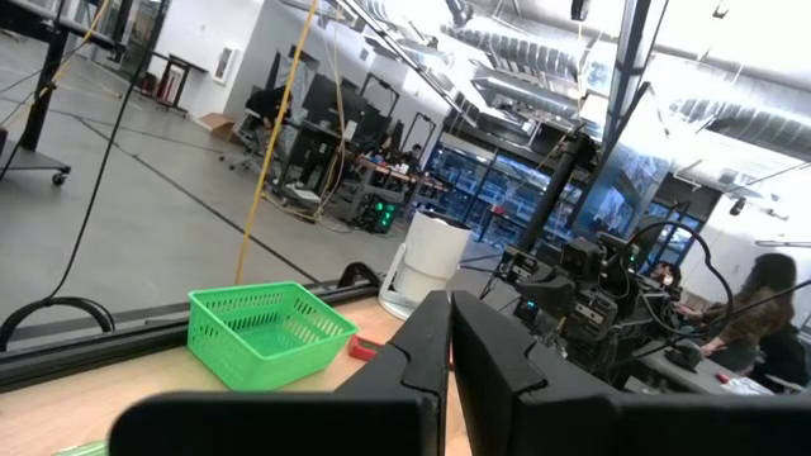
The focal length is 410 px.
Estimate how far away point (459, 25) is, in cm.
390.5
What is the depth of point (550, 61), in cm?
377.1
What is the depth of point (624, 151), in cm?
120.5
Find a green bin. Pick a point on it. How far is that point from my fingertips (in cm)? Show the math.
Where the fingertips would meet: at (446, 303), depth ~ 11.0 cm
Green bin: at (269, 335), depth ~ 47.4 cm
Ahead = object depth - fingertip depth = 47.4 - 11.0 = 36.4 cm
Right of the fingertips ~ -17.1 cm
Down from the fingertips ~ 10.0 cm
Total distance = sqrt(ahead**2 + right**2 + down**2) = sqrt(36.4**2 + (-17.1)**2 + 10.0**2) = 41.4 cm
